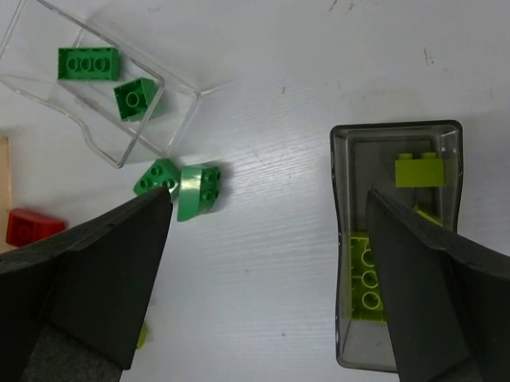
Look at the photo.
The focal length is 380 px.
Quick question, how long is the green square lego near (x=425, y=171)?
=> About 3.2 centimetres
